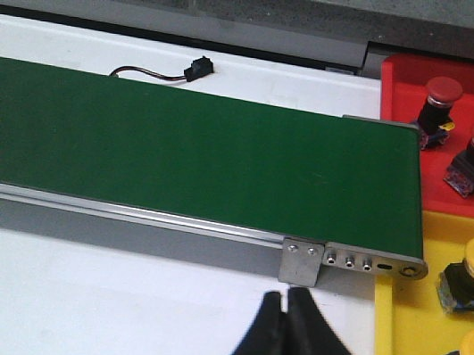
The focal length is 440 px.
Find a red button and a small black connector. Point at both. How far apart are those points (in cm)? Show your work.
Red button: pixel (444, 89), depth ≈ 46.0 cm
Small black connector: pixel (201, 67), depth ≈ 55.8 cm
Offset across the image ≈ 27.7 cm
Depth offset = 55.8 - 46.0 = 9.8 cm
Total distance = √(offset across the image² + depth offset²) = √(27.7² + 9.8²) = 29.4 cm
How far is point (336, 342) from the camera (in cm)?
8.5
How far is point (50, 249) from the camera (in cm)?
39.8
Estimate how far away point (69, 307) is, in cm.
36.6
